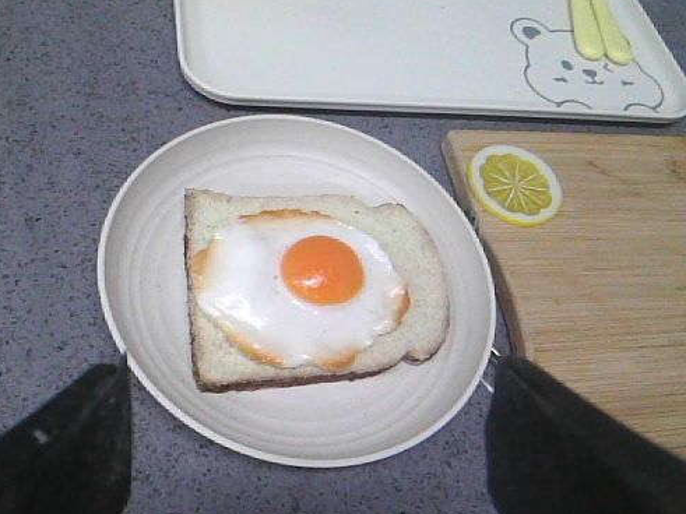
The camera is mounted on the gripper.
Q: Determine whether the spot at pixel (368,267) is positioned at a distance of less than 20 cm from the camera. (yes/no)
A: No.
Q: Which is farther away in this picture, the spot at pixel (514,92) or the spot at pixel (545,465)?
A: The spot at pixel (514,92).
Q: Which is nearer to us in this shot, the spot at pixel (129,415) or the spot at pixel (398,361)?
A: The spot at pixel (129,415).
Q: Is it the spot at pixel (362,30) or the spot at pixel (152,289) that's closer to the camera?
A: The spot at pixel (152,289).
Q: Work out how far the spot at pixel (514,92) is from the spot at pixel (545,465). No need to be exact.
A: 43 cm.
